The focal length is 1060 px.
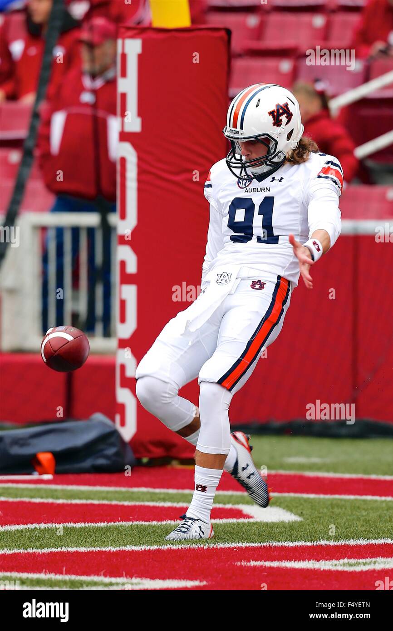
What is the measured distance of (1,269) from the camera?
8.03 m

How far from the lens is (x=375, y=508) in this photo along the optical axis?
191 inches

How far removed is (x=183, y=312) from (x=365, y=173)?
6128mm

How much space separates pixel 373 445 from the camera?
7.37 metres

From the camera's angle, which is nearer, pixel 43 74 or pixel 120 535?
pixel 120 535

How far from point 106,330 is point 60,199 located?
4.02 ft

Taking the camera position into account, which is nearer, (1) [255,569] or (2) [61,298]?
(1) [255,569]

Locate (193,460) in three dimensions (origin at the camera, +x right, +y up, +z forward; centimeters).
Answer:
(-2, -85, 624)

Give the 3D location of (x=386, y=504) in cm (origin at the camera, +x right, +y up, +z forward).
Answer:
(89, -88, 497)

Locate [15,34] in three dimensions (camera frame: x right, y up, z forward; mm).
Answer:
(-2057, 3191, 12078)

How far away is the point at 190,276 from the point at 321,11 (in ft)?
22.3

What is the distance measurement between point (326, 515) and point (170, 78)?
2696 mm

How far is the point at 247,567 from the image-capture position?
3.51 metres

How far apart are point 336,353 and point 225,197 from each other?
11.3 ft

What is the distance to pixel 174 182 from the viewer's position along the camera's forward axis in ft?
19.9

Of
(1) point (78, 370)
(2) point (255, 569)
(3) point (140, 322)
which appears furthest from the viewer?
(1) point (78, 370)

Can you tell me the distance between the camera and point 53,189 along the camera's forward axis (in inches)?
322

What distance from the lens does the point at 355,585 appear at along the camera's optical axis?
3.24 m

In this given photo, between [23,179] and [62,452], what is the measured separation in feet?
8.24

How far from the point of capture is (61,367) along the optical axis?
472cm

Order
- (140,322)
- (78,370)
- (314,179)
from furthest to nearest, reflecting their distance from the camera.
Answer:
(78,370) > (140,322) > (314,179)

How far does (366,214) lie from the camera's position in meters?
8.87

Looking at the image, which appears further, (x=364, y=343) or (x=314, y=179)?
(x=364, y=343)
